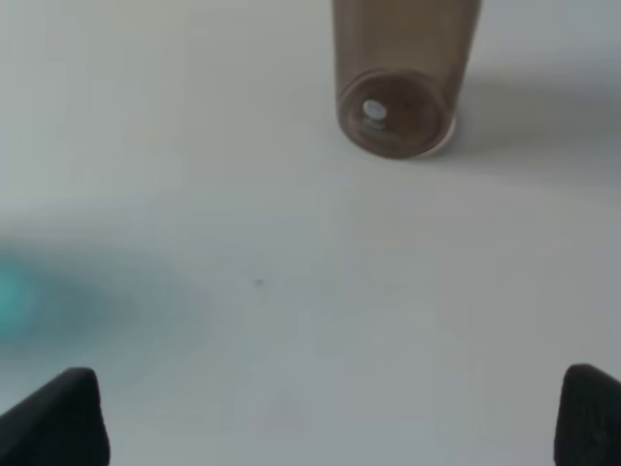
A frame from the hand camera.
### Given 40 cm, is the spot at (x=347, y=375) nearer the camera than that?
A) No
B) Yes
B

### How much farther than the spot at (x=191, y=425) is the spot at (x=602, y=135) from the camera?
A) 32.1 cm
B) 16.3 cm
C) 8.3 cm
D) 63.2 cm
C

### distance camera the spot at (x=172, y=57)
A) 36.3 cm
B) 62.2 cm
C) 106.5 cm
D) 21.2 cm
A

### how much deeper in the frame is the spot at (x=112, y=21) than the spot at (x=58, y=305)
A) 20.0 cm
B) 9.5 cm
B

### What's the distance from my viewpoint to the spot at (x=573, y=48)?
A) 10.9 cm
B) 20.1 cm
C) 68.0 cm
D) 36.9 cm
D

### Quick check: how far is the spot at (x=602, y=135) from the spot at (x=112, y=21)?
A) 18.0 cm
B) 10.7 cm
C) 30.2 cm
C

